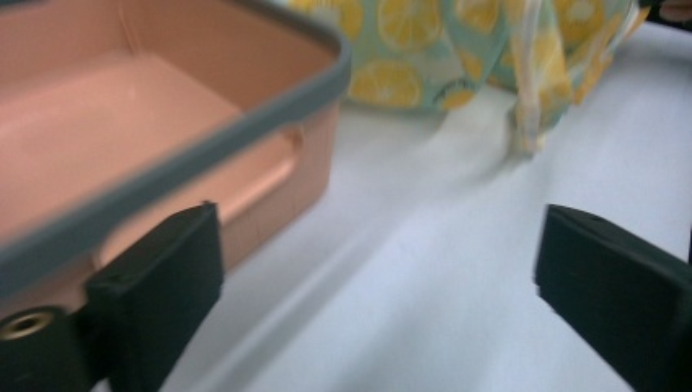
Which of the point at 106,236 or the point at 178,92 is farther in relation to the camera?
the point at 178,92

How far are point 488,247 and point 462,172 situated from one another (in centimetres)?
6.0

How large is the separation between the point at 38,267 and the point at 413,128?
0.23 m

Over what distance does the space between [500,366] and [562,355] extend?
0.03 meters

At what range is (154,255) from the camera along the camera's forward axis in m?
0.07

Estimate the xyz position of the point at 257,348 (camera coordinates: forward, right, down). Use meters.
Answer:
(0.157, -0.039, 0.068)

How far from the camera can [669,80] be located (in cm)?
33.5

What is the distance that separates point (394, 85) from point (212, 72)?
0.453 feet

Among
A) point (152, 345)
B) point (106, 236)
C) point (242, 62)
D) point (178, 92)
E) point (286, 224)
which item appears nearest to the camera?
point (152, 345)

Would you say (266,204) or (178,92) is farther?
(178,92)

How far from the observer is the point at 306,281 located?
0.18 metres

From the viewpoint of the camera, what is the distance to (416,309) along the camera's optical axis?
175 mm

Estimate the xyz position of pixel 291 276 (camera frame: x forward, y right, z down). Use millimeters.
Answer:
(182, -27, 42)

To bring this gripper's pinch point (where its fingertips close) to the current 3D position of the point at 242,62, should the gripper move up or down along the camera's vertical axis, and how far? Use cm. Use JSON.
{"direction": "up", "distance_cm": 9.6}

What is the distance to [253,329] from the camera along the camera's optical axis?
0.534ft

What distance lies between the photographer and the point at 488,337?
168mm

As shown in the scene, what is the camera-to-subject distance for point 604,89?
318 mm

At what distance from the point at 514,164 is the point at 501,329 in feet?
0.40

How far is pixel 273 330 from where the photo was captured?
0.16 meters

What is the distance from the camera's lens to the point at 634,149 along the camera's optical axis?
0.860 feet

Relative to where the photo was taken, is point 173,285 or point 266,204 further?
point 266,204

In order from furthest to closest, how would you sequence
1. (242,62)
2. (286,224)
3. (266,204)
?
(242,62) → (286,224) → (266,204)

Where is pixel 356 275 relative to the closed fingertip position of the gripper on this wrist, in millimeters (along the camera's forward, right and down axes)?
(73, -4, 35)

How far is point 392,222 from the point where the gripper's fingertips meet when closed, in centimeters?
9.9

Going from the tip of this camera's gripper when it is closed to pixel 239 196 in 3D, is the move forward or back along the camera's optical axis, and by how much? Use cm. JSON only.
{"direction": "forward", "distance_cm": 3.8}

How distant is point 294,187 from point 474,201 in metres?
0.12

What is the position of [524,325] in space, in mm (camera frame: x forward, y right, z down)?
(172, 89, 64)
